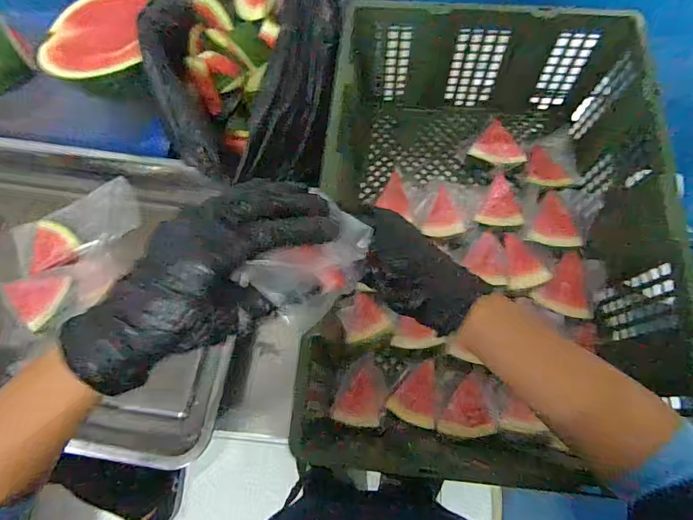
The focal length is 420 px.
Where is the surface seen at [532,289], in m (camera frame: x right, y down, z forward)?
(0.240, 0.037, 0.546)

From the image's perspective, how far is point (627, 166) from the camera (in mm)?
524

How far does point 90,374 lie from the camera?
25.5 cm

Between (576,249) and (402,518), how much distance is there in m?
0.41

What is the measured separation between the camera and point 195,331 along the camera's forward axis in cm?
26.1

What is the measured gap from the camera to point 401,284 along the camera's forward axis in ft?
1.10

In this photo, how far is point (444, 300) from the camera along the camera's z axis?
0.33m

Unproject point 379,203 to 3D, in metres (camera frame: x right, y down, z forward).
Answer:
(0.048, -0.081, 0.607)

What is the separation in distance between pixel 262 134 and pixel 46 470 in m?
0.38

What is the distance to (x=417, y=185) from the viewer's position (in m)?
0.65

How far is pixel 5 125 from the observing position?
0.76 metres

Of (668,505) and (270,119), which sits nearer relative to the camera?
(668,505)

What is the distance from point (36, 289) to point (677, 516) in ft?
2.47

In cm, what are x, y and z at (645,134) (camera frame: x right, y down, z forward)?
(35.3, -14.8, 50.1)

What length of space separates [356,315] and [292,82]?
293 mm

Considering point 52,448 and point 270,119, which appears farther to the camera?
point 270,119

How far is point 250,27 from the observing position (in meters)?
0.58

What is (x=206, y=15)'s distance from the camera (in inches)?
23.22

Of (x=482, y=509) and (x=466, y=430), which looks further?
(x=466, y=430)

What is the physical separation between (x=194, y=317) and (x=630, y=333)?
0.48 m

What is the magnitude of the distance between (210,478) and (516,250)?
44.03 inches

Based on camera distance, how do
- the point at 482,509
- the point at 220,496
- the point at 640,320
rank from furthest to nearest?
the point at 220,496, the point at 640,320, the point at 482,509

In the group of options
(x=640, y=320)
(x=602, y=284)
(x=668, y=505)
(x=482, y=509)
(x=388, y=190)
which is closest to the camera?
(x=668, y=505)
